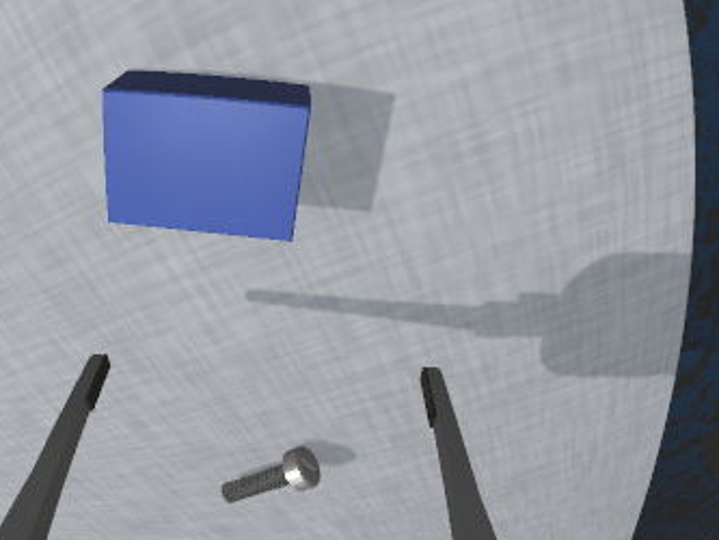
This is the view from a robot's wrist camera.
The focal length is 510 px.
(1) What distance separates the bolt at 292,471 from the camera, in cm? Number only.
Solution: 19.8
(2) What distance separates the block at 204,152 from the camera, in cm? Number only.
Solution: 11.2
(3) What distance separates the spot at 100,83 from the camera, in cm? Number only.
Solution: 11.9
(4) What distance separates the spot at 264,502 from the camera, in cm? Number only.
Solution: 23.9
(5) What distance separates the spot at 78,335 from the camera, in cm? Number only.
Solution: 16.7
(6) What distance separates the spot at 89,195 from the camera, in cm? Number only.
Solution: 13.7
